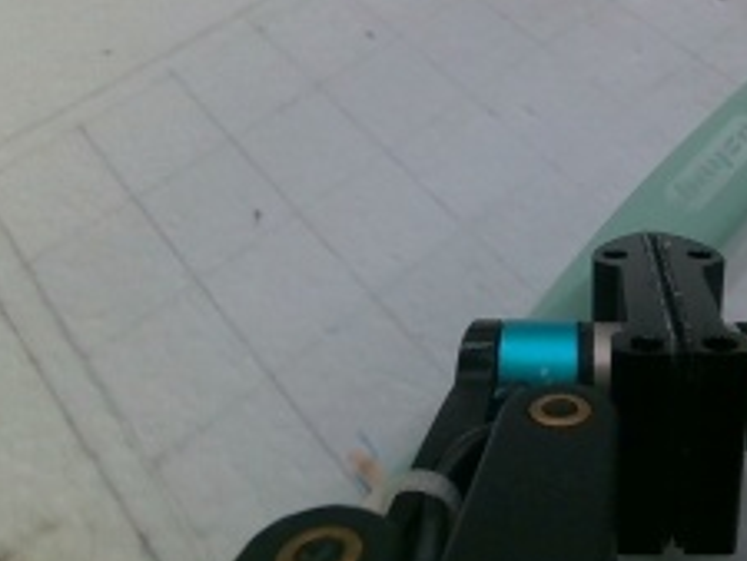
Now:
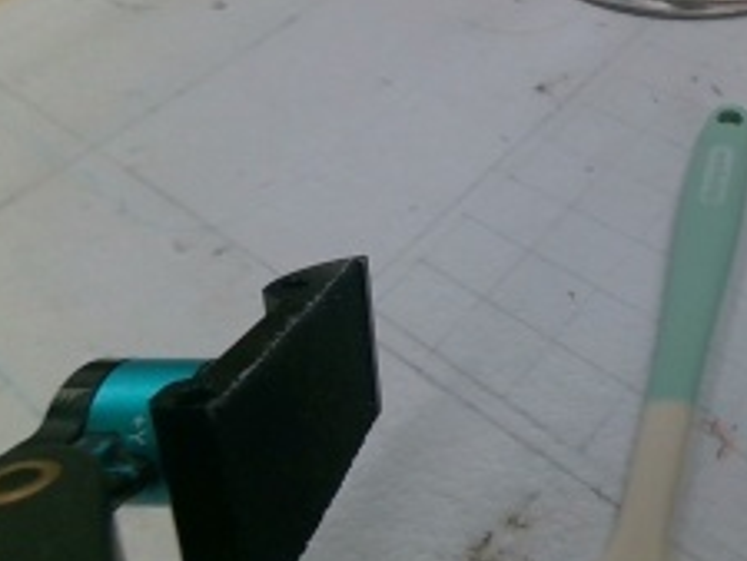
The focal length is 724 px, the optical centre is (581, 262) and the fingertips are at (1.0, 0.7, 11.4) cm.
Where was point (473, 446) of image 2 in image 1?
[4, 425]
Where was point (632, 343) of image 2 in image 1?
[306, 307]
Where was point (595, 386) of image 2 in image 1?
[223, 365]
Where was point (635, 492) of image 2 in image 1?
[202, 552]
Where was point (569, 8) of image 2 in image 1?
out of view
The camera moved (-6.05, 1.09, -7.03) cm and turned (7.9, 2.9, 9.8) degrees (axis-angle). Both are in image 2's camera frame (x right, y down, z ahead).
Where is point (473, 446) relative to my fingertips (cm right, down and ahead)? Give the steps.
Same point in image 1: (4, 425)
Lens distortion: small
Without the rotation = (4, 425) rotated by (-7.9, -2.9, -9.8) degrees = (-43, 654)
Disparity in x = -43 - 473 = -516 px
Pixels from centre = -43 - 581 = -624 px
Depth = (focal length * move right - pixels from centre * move ahead) / disparity = (724 * (-6.05) - (-624) * (-7.03)) / (-516) = (-4380.2 - 4386.72) / (-516) = -8766.92 / (-516) = 17.0 cm
Right of the camera = (x - centre x) * depth / focal length = (473 - 581) * 17.0 / 724 = -2.5 cm
Down from the camera = (y - centre y) * depth / focal length = (446 - 262) * 17.0 / 724 = 4.3 cm
From the fingertips = (right, down, depth) - fingertips = (-2.5, 4.3, 17.0) - (1.0, 0.7, 11.4) = (-3.5, 3.6, 5.6) cm
Between the fingers? no
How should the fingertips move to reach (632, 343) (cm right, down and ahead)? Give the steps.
Same point in image 1: (306, 307)
Lens distortion: small
Without the rotation = (306, 307) rotated by (-7.9, -2.9, -9.8) degrees = (277, 462)
Disparity in x = 277 - 632 = -355 px
Pixels from centre = 277 - 581 = -304 px
Depth = (focal length * move right - pixels from centre * move ahead) / disparity = (724 * (-6.05) - (-304) * (-7.03)) / (-355) = (-4380.2 - 2137.12) / (-355) = -6517.32 / (-355) = 18.4 cm
Right of the camera = (x - centre x) * depth / focal length = (632 - 581) * 18.4 / 724 = 1.3 cm
Down from the camera = (y - centre y) * depth / focal length = (343 - 262) * 18.4 / 724 = 2.1 cm
From the fingertips = (right, down, depth) - fingertips = (1.3, 2.1, 18.4) - (1.0, 0.7, 11.4) = (0.3, 1.4, 7.0) cm
Between the fingers? no
